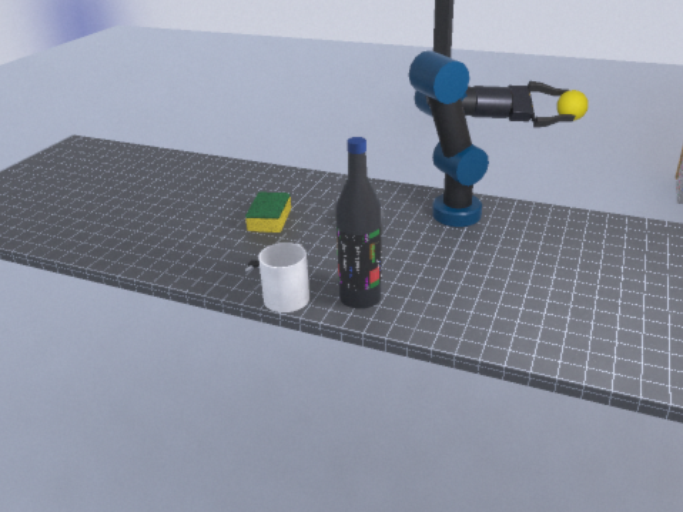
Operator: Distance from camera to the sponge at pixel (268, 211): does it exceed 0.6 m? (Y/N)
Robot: Y
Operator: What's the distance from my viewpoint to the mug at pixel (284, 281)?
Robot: 1.12 m
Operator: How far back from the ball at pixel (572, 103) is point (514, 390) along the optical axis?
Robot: 0.65 m
